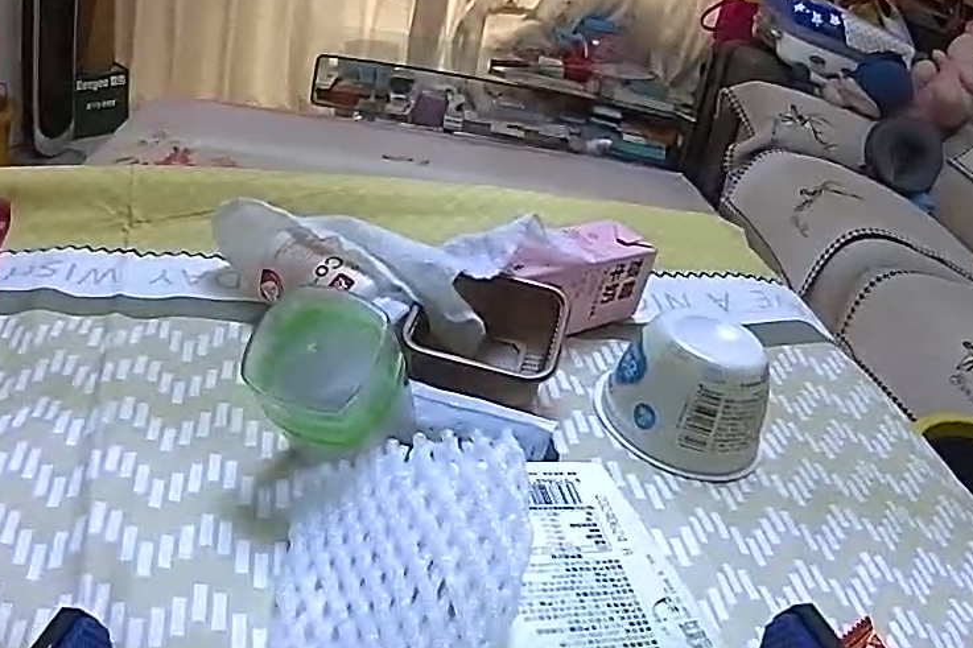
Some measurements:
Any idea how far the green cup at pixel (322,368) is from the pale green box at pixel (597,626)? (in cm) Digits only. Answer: 13.4
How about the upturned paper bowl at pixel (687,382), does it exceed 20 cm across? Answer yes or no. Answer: No.
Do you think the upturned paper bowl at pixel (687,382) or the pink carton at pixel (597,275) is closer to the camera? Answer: upturned paper bowl
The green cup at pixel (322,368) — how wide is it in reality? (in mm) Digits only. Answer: 58
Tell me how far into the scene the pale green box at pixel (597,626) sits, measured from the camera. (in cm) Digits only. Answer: 25.9
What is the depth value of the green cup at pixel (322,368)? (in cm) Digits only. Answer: 29.9
